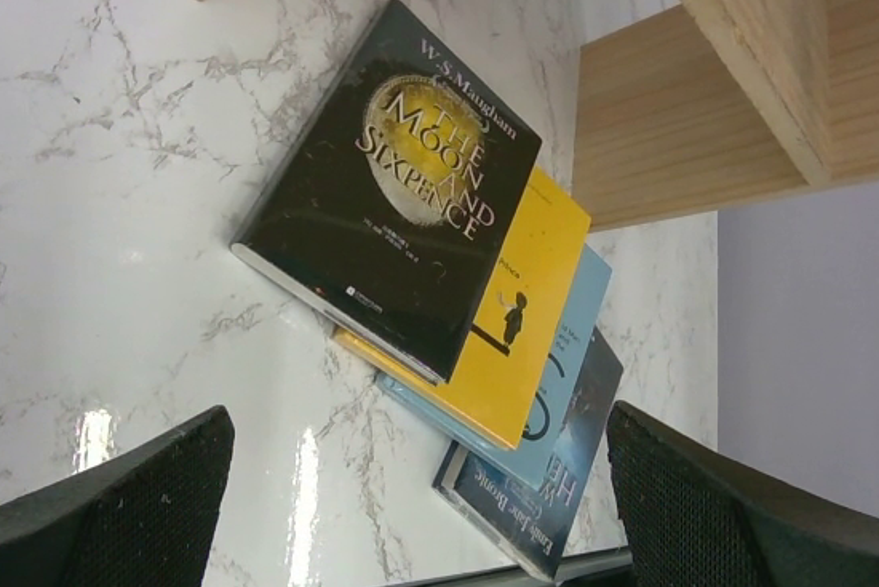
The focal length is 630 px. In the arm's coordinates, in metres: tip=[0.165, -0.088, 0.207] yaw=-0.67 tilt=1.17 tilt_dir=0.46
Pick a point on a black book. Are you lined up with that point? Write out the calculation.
Black book: at (384, 216)
Going straight down, the gripper lands at: (113, 410)
Gap right in the image ≈ 0.139 m
Gap up in the image ≈ 0.116 m
Image right, in the arm's axes = (cos(yaw), sin(yaw)) = (cos(-0.67), sin(-0.67)) = (0.784, -0.621)
Image up, in the arm's axes = (-sin(yaw), cos(yaw)) = (0.621, 0.784)
Move = gap right × image right + gap up × image up = 0.139 × (0.784, -0.621) + 0.116 × (0.621, 0.784) = (0.181, 0.005) m
New position = tip + move = (0.165, -0.088) + (0.181, 0.005) = (0.346, -0.083) m
Distance to move = √(0.181² + 0.005²) = 0.181 m
Lined up (within 0.02 m)? 0.181 ≥ 0.02, so no
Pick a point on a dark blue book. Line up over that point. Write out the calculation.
Dark blue book: at (526, 520)
Going straight down, the gripper lands at: (113, 410)
Gap right in the image ≈ 0.300 m
Gap up in the image ≈ -0.087 m
Image right, in the arm's axes = (cos(yaw), sin(yaw)) = (cos(-0.67), sin(-0.67)) = (0.784, -0.621)
Image up, in the arm's axes = (-sin(yaw), cos(yaw)) = (0.621, 0.784)
Move = gap right × image right + gap up × image up = 0.300 × (0.784, -0.621) + (-0.087) × (0.621, 0.784) = (0.181, -0.255) m
New position = tip + move = (0.165, -0.088) + (0.181, -0.255) = (0.346, -0.343) m
Distance to move = √(0.181² + (-0.255)²) = 0.313 m
Lined up already (within 0.02 m)? 0.313 ≥ 0.02, so no
